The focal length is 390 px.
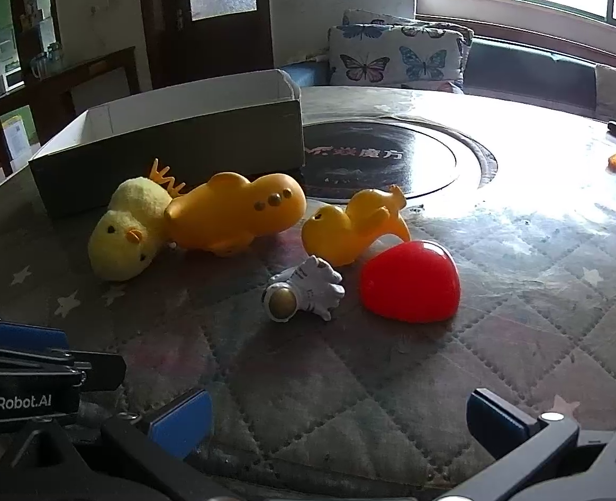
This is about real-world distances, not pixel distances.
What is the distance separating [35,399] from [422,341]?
0.618 feet

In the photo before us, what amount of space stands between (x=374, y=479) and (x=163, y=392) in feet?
0.384

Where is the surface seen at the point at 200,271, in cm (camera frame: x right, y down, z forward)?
(-7.6, 1.4, 26.8)

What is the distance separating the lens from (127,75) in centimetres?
231.0

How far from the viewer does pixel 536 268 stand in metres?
0.245

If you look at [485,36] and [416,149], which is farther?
[485,36]

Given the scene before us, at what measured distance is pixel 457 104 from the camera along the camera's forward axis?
60.5cm

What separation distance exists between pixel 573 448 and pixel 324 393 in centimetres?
13.2

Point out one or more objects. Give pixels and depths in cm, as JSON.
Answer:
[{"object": "chick", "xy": [128, 243], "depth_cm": 24.9}, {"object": "small duck", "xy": [350, 227], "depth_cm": 24.4}, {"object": "box", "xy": [170, 153], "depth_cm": 34.6}]

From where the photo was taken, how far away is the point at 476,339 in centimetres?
20.0

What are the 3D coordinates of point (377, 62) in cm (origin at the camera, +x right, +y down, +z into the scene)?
(29.8, -87.3, 163.8)

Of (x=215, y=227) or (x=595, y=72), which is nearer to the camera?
(x=215, y=227)

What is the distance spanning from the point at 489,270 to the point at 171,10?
2856mm

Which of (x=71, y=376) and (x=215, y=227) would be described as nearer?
(x=71, y=376)

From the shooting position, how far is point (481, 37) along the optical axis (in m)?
1.759

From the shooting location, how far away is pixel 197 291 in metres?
0.251

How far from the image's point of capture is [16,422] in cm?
10.1

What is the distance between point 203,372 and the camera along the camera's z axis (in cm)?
19.8
